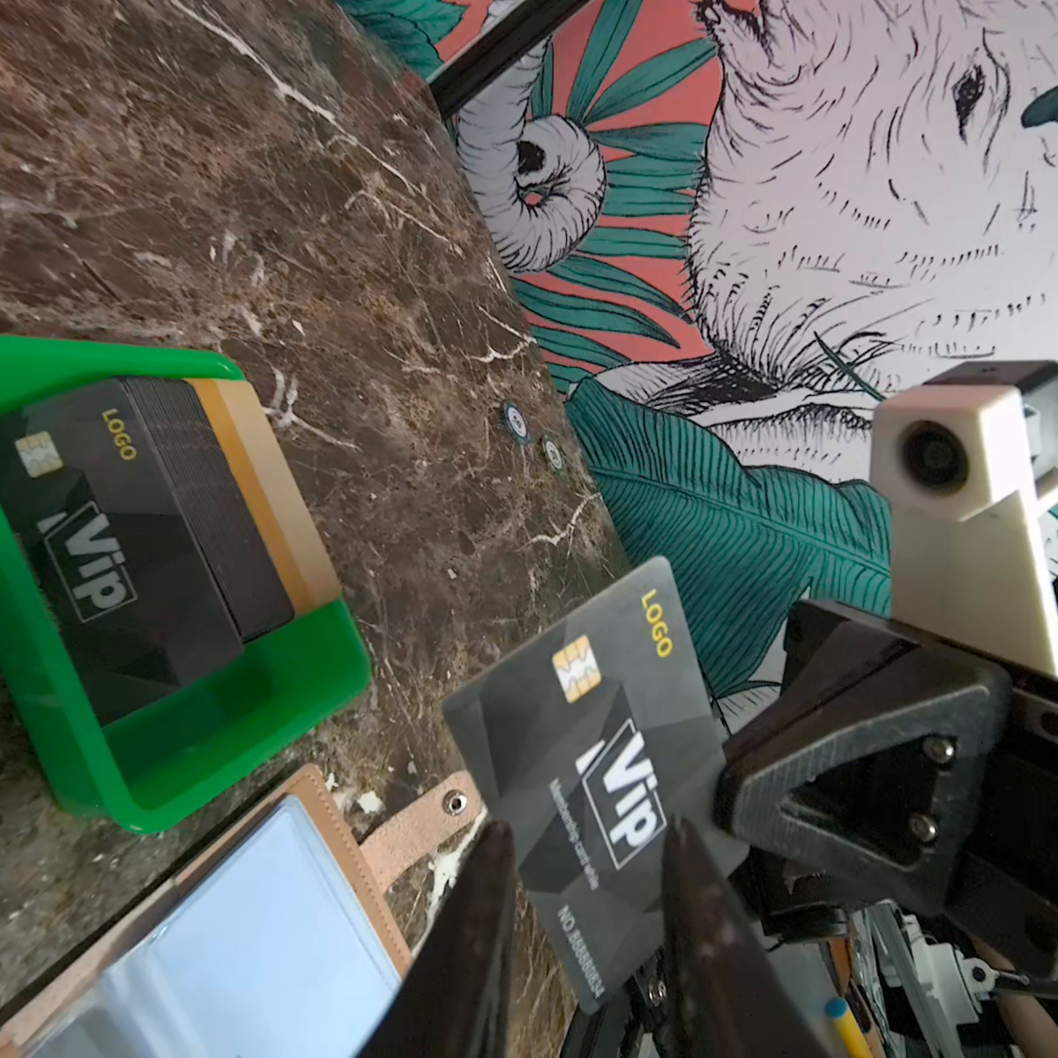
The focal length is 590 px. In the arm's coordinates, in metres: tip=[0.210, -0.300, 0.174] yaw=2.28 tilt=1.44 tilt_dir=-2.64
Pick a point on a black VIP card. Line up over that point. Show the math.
Black VIP card: at (579, 724)
Spot straight below the gripper: (36, 1006)
Error right in the image ~ 0.009 m
Error up in the image ~ 0.028 m
Image right, in the arm's axes = (cos(yaw), sin(yaw)) = (cos(2.28), sin(2.28)) = (-0.651, 0.759)
Image up, in the arm's axes = (-sin(yaw), cos(yaw)) = (-0.759, -0.651)
Move = error right * image right + error up * image up = 0.009 * (-0.651, 0.759) + 0.028 * (-0.759, -0.651) = (-0.027, -0.011) m
New position = tip + move = (0.210, -0.300) + (-0.027, -0.011) = (0.183, -0.311) m
Length of the move = sqrt((-0.027)**2 + (-0.011)**2) = 0.029 m
Lined up to begin with (within 0.02 m)? 0.029 >= 0.02, so no
